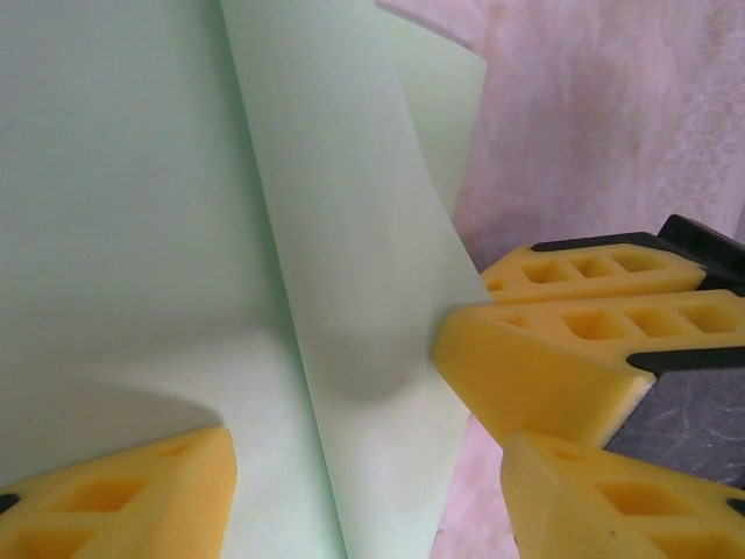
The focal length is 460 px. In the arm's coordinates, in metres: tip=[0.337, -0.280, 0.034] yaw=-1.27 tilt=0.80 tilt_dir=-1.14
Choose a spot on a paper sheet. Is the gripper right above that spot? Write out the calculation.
Paper sheet: at (376, 264)
Spot straight below the gripper: (316, 415)
Offset right in the image ≈ 0.012 m
Offset up in the image ≈ 0.035 m
Image right, in the arm's axes = (cos(yaw), sin(yaw)) = (cos(-1.27), sin(-1.27)) = (0.296, -0.955)
Image up, in the arm's axes = (-sin(yaw), cos(yaw)) = (0.955, 0.296)
Move = offset right × image right + offset up × image up = 0.012 × (0.296, -0.955) + 0.035 × (0.955, 0.296) = (0.037, -0.001) m
Target = tip + move = (0.337, -0.280) + (0.037, -0.001) = (0.374, -0.281) m
Distance to move = √(0.037² + (-0.001)²) = 0.037 m
Lined up (within 0.02 m)? 0.037 ≥ 0.02, so no
